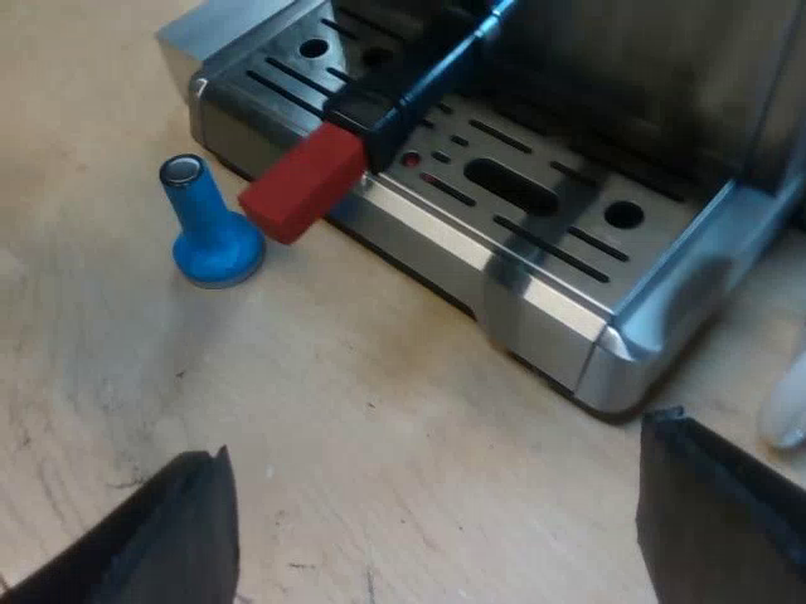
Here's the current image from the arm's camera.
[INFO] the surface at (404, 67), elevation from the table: 6 inches.
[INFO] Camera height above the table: 13 inches.
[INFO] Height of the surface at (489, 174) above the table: 2 inches.
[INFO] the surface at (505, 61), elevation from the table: 2 inches.
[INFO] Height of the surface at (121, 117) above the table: 0 inches.
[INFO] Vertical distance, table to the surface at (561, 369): 1 inch.
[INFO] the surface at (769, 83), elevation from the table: 4 inches.
